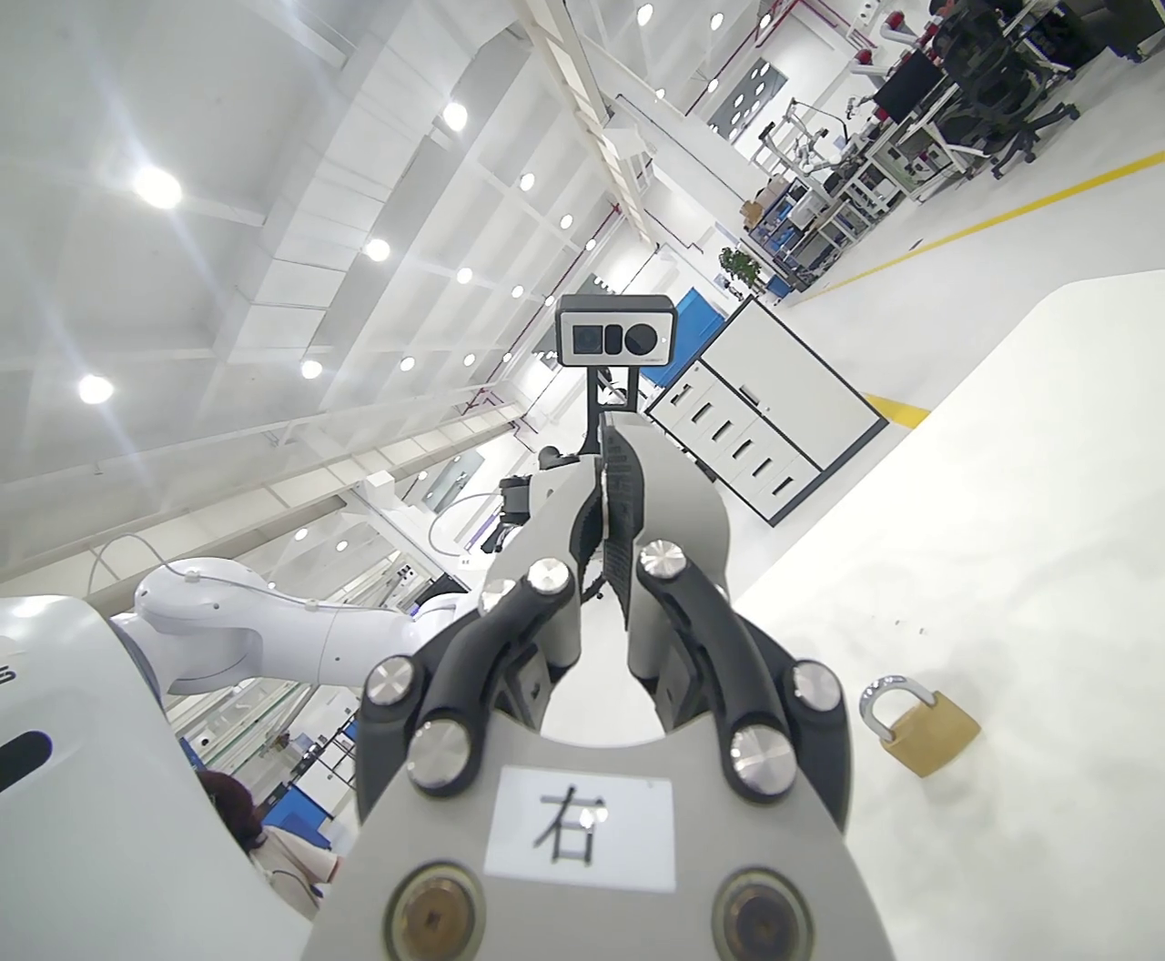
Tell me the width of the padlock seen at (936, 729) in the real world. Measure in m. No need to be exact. 0.06 m
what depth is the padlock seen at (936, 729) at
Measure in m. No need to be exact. 0.23 m
